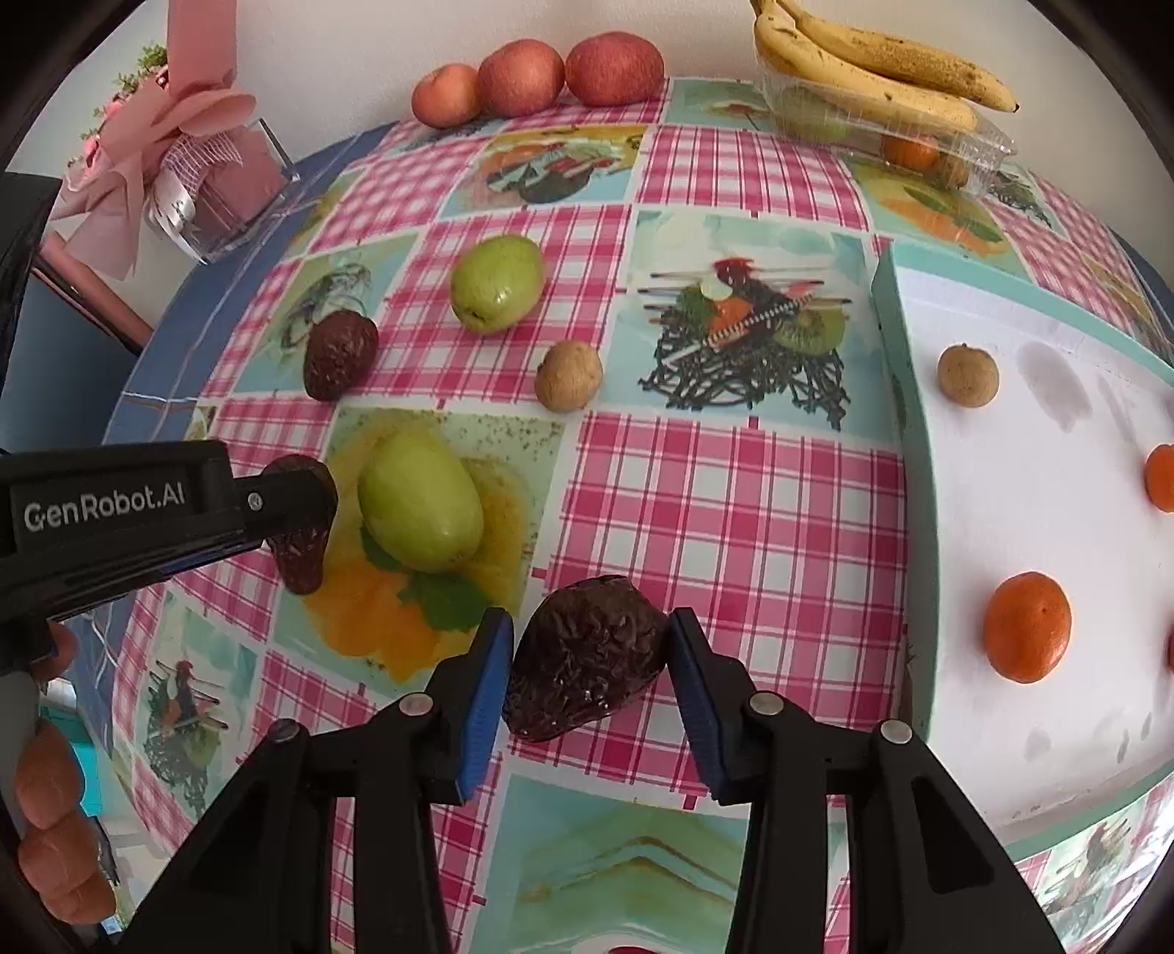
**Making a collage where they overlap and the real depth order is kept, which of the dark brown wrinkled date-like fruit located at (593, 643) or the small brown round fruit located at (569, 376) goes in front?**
the dark brown wrinkled date-like fruit

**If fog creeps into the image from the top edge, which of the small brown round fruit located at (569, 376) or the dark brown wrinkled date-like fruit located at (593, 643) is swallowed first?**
the small brown round fruit

